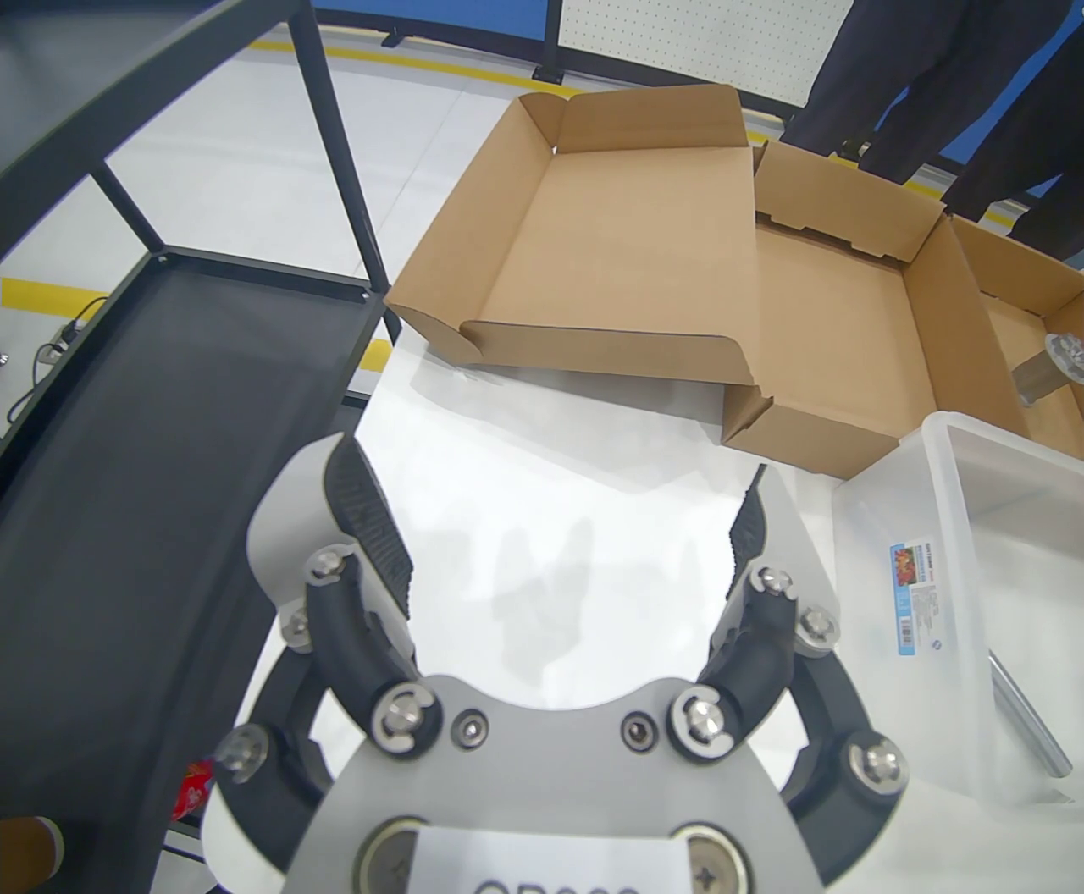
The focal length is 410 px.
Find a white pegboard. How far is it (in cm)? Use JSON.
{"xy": [769, 47], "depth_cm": 130.8}
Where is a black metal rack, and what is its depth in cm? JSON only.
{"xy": [137, 470], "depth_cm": 42.9}
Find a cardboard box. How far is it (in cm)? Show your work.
Position in the image: (593, 240)
Edges: (438, 214), (754, 236)
Apparent size = √((754 − 438)² + (236 − 214)²) = 317 px
Actual size ≈ 24.5 cm
Distance from the camera = focal length × actual size ÷ apparent size = 410 × 24.5 ÷ 317 = 31.7 cm
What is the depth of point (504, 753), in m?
0.06
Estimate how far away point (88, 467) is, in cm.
42.5
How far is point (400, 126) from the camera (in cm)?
140.7
